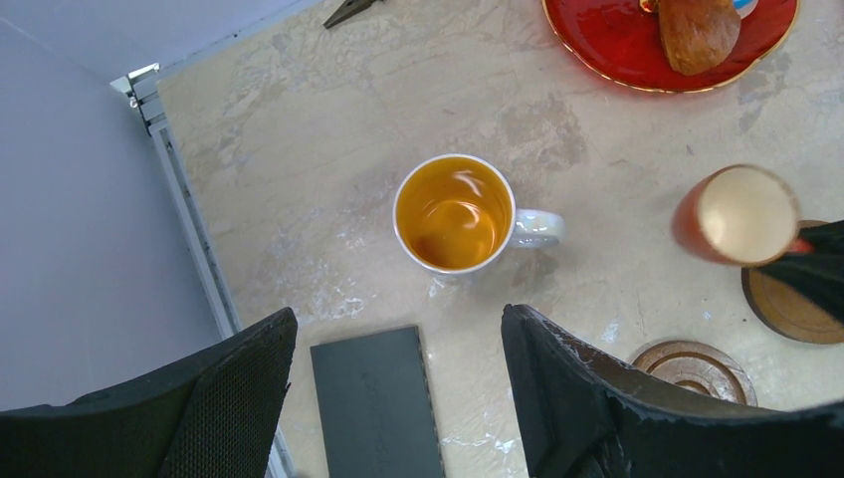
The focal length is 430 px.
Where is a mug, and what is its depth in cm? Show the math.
Location: (737, 214)
Edge pixels: (722, 169), (749, 266)
Size in pixels = √((749 − 722)² + (266 − 169)²) = 101 px
Physical size ≈ 6.3 cm
Distance from the camera = focal length × physical size / size in pixels = 430 × 6.3 / 101 = 26.8 cm
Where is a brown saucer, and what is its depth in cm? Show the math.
Location: (687, 363)
Edge pixels: (647, 350), (751, 385)
Size in pixels = √((751 − 647)² + (385 − 350)²) = 110 px
Physical size ≈ 9.3 cm
Distance from the camera = focal length × physical size / size in pixels = 430 × 9.3 / 110 = 36.4 cm
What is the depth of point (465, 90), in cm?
44.3
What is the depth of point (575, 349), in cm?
10.2
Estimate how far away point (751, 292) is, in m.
0.376
